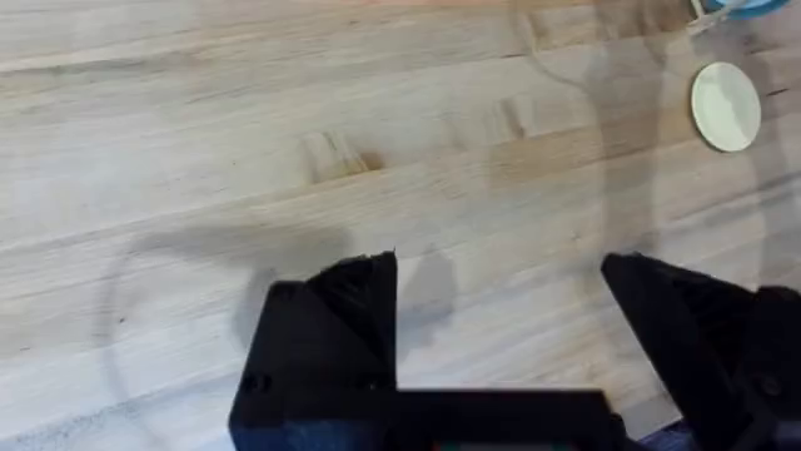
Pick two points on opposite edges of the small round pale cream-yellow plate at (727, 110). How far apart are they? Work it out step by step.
Real span: about 11.4 cm
Edges: (725, 63), (725, 150)
Span in pixels = 150 - 63 = 87 px
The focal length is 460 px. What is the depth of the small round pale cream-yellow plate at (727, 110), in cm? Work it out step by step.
Distance from the camera = focal length * real span / span in pixels = 460 * 11.4 / 87 = 60.3 cm
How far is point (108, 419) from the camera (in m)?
0.36
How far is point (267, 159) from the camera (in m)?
0.41
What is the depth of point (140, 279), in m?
0.38
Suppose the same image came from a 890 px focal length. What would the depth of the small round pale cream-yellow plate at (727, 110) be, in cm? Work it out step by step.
Distance from the camera = focal length * real span / span in pixels = 890 * 11.4 / 87 = 116.6 cm
